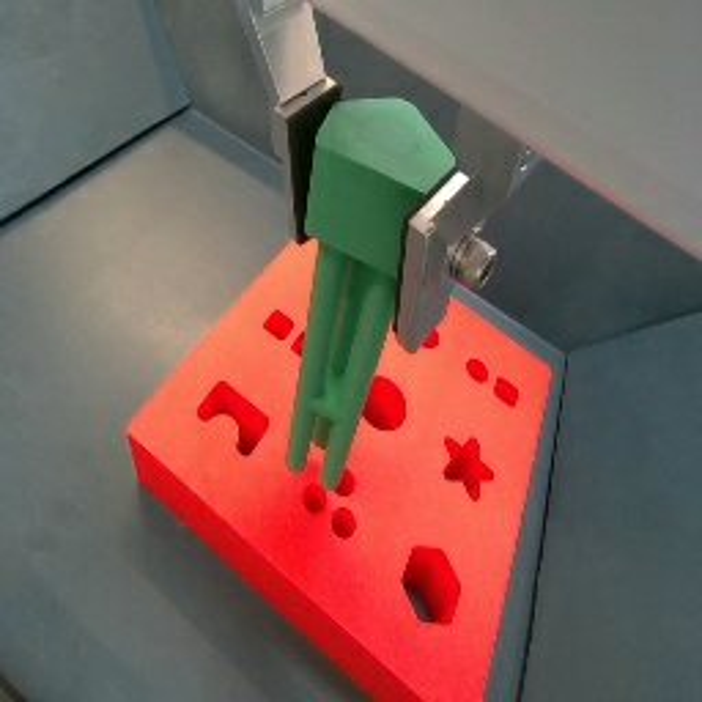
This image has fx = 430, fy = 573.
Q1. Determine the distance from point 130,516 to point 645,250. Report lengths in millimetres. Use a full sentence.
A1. Taking depth into account, point 130,516 and point 645,250 are 454 millimetres apart.

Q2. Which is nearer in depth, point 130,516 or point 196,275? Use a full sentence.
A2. In the depth comparison of point 130,516 and point 196,275, the closer one is point 130,516.

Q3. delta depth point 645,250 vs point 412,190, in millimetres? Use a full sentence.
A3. Point 645,250 is farther from the camera than point 412,190 by 262 millimetres.

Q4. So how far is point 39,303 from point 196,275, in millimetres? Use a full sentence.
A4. The distance from point 39,303 to point 196,275 is 123 millimetres.

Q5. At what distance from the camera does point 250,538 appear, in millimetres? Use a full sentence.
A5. In camera coordinates, point 250,538 has a depth of 237 millimetres.

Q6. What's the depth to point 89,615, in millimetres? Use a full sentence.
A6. Point 89,615 has a depth from the camera of 246 millimetres.

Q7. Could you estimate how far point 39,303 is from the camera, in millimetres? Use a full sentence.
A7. The image puts point 39,303 at a depth of 342 millimetres.

